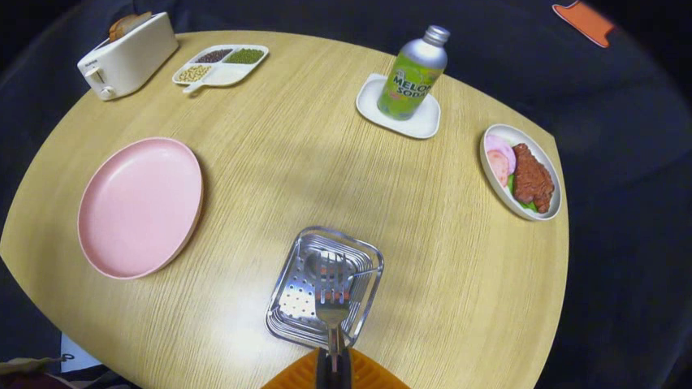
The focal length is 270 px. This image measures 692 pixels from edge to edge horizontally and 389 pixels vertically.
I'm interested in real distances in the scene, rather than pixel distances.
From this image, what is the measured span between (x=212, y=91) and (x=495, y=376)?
661mm

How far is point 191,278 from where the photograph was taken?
9.76 inches

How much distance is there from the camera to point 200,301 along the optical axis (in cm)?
23.8

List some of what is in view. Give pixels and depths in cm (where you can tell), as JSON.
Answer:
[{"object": "white toaster", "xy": [127, 57]}, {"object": "wire cutlery holder", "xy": [295, 302]}, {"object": "green soda bottle", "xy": [413, 75], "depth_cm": 29.7}, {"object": "pink plate", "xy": [139, 207], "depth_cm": 26.9}, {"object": "wooden worktop", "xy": [263, 160], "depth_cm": 33.2}, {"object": "spoon", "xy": [333, 313]}]

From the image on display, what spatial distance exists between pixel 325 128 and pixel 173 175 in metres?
0.218

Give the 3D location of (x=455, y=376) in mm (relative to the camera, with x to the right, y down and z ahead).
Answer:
(144, 250, 236)

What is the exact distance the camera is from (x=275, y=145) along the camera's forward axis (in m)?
0.345

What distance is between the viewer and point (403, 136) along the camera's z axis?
388 millimetres

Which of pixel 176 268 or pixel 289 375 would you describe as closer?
pixel 289 375

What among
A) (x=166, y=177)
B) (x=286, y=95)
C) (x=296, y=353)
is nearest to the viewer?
(x=296, y=353)

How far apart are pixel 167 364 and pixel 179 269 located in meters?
0.136

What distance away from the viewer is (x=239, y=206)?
29.8cm

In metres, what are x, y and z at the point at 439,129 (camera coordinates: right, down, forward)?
(0.153, -0.129, 0.412)

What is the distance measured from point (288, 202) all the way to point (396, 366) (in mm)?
257

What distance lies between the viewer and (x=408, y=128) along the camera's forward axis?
39.0 cm

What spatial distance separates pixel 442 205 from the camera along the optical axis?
348mm

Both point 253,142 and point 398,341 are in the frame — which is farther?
point 253,142

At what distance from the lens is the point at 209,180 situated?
0.307 m
